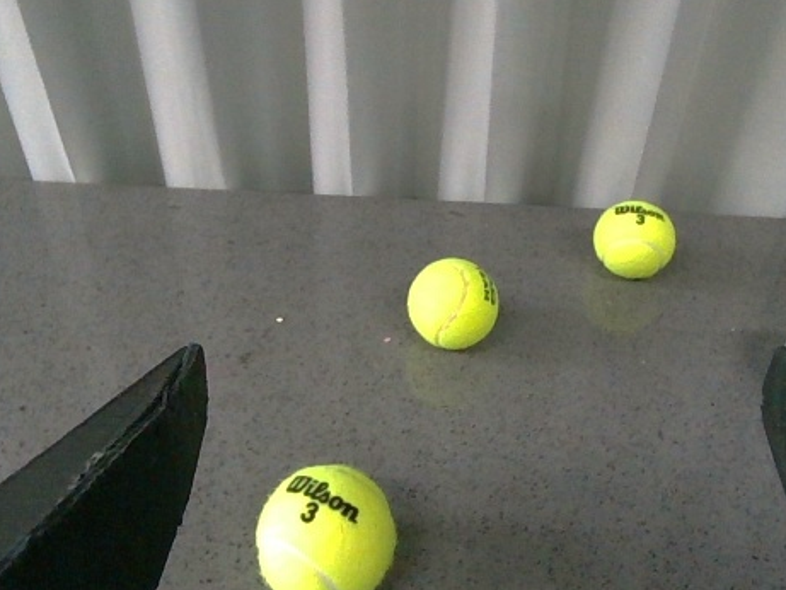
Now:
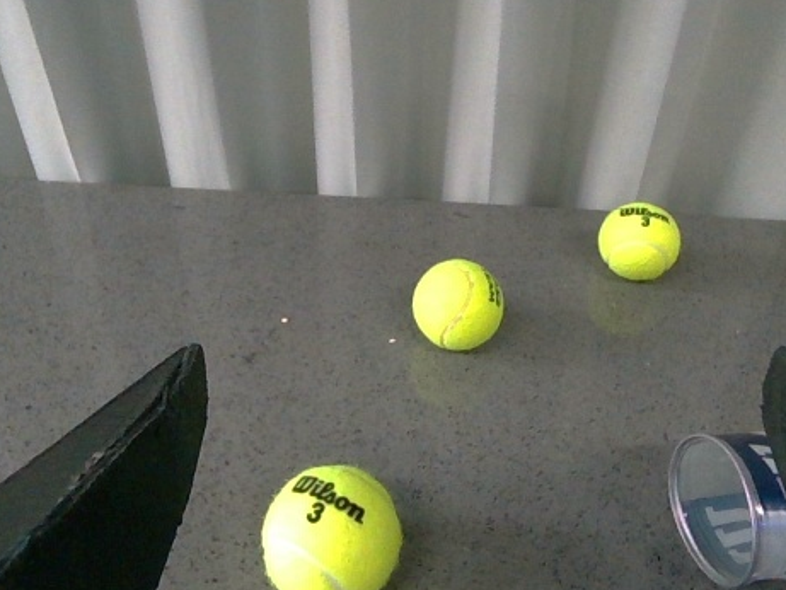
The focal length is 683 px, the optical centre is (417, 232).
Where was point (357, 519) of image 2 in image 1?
[351, 518]
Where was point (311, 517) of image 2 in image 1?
[305, 517]
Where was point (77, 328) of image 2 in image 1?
[72, 328]
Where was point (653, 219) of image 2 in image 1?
[648, 217]
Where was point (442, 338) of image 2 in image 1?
[437, 337]
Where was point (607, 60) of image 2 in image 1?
[602, 58]
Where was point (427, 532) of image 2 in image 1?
[421, 531]
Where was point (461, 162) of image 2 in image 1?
[456, 161]
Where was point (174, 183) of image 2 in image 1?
[169, 183]
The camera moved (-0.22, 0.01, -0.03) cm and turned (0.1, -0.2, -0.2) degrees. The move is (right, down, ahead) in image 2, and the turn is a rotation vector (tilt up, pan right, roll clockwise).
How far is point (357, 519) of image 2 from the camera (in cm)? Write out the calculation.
In image 1: (351, 518)
Lens distortion: small
Corrected for the turn = (351, 518) rotated by (-0.1, 0.2, 0.2) degrees = (352, 519)
Shift in x = 352 − 357 = -5 px, too small to triangulate
Estimated depth ≈ 31.7 cm
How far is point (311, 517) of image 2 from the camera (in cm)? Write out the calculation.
In image 1: (305, 517)
Lens distortion: small
Corrected for the turn = (305, 517) rotated by (-0.1, 0.2, 0.2) degrees = (306, 518)
Shift in x = 306 − 311 = -5 px, too small to triangulate
Estimated depth ≈ 31.5 cm
